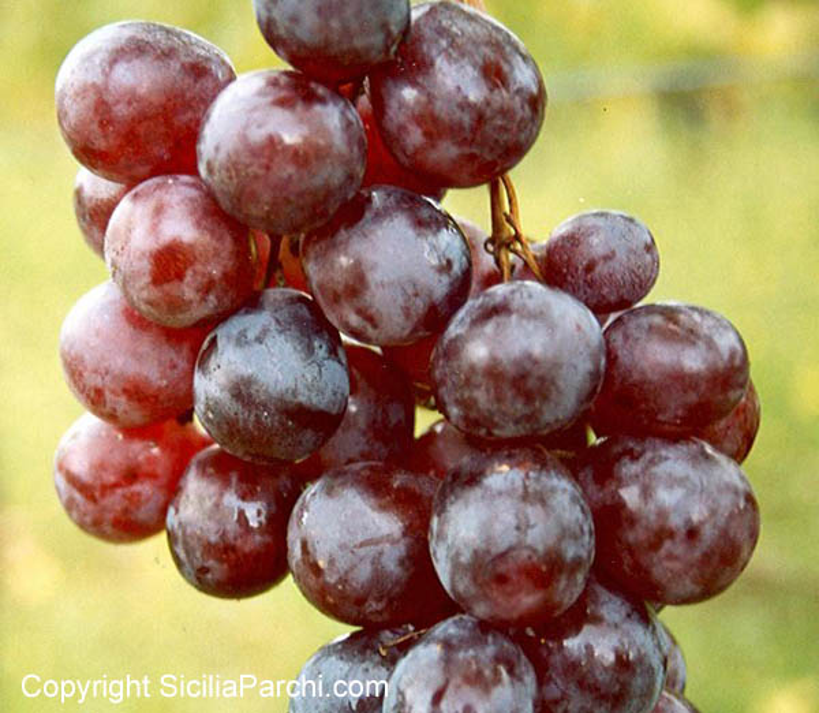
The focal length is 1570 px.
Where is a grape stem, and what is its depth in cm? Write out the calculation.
Position in the image: (508, 230)
Edges: (498, 178), (508, 280)
Size in the image = √((508 − 498)² + (280 − 178)²) = 102 px
Actual size ≈ 1.3 cm
Distance from the camera = focal length × actual size / size in the image = 1570 × 1.3 / 102 = 20.0 cm
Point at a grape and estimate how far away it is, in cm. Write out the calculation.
Position in the image: (669, 516)
Edges: (588, 451), (739, 574)
Size in the image = √((739 − 588)² + (574 − 451)²) = 195 px
Actual size ≈ 2.4 cm
Distance from the camera = focal length × actual size / size in the image = 1570 × 2.4 / 195 = 19.3 cm
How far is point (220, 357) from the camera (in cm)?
19.5
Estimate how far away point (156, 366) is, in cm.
20.9
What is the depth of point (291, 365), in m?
0.192
